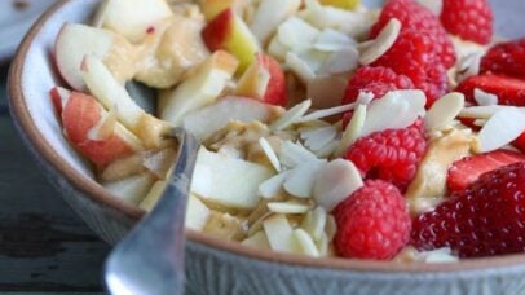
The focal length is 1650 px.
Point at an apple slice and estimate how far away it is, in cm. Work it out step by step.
Pixel: (122, 102)
Edges: (83, 60), (160, 144)
Apparent span = √((160 - 83)² + (144 - 60)²) = 114 px
Physical span ≈ 3.3 cm
Depth = focal length × physical span / apparent span = 1650 × 3.3 / 114 = 47.8 cm
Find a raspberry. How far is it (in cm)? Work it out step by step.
Pixel: (389, 154)
Edges: (345, 158), (426, 146)
Apparent span = √((426 - 345)² + (158 - 146)²) = 82 px
Physical span ≈ 2.1 cm
Depth = focal length × physical span / apparent span = 1650 × 2.1 / 82 = 42.3 cm
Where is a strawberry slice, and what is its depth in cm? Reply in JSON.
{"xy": [512, 212], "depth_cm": 42.1}
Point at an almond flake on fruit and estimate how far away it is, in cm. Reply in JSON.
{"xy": [495, 109], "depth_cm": 46.2}
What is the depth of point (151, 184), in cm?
44.4
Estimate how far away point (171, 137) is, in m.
0.462
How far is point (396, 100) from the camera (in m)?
0.448
